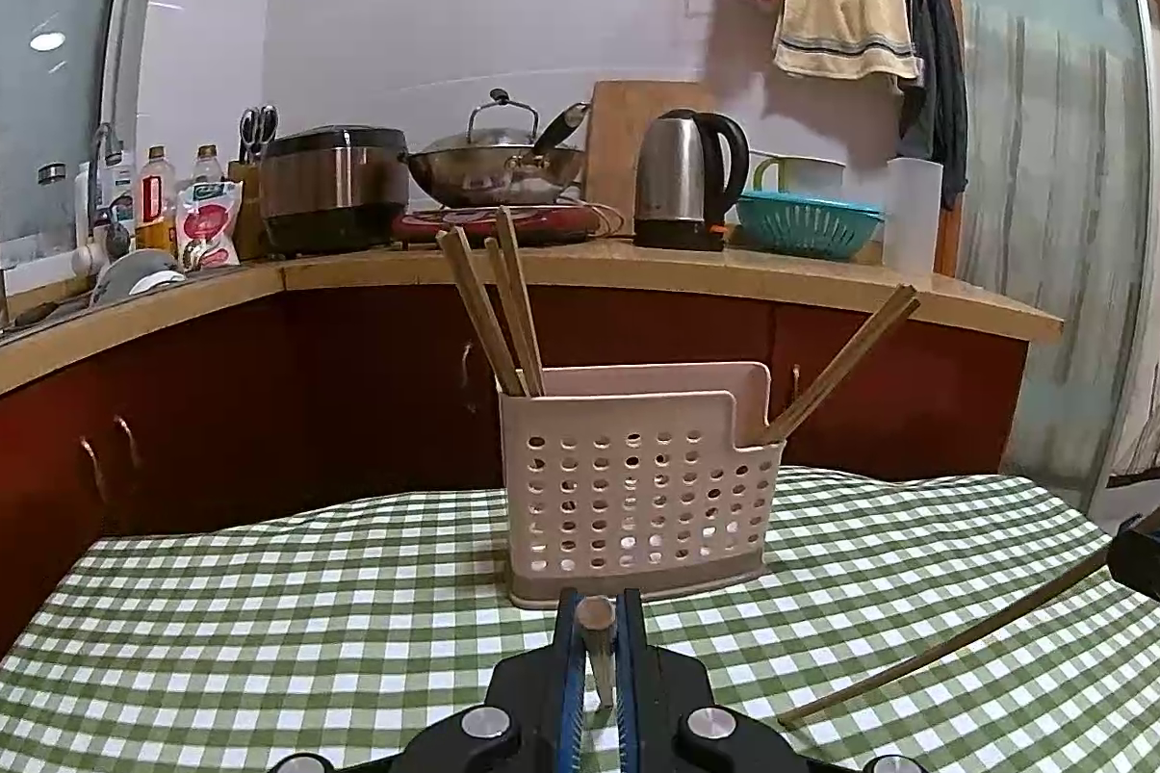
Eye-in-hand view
will need to grip the perforated white utensil basket at (630, 476), how wide is it
17.7 cm wide.
Which one is less deep in the scene, the wooden chopstick at (453, 242) or the perforated white utensil basket at (630, 476)?
The nearer one is the wooden chopstick.
